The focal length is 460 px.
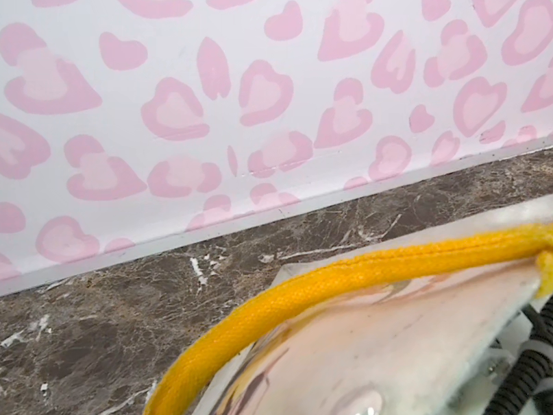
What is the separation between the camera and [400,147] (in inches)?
22.18

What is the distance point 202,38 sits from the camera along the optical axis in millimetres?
439

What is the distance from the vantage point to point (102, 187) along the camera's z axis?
1.653ft

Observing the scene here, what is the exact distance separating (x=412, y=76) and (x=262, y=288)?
27.4 centimetres

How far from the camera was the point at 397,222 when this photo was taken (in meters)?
0.504

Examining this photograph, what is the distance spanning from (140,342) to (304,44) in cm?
30.7

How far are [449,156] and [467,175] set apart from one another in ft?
0.177

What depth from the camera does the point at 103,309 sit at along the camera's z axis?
0.470 m

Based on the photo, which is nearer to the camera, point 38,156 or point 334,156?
point 38,156

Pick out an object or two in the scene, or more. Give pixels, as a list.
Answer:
- yellow strap (192, 365)

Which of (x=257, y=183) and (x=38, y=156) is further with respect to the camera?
(x=257, y=183)

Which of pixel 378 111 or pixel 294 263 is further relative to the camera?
pixel 378 111

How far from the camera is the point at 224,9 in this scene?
42.9cm

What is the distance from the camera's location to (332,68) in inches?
18.97

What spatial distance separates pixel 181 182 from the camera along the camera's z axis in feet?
1.713

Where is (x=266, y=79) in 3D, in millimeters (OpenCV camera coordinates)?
(-6, -117, 473)

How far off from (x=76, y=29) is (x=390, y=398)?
0.410m

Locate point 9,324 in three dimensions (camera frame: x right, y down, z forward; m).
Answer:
(-0.251, 0.108, 0.475)
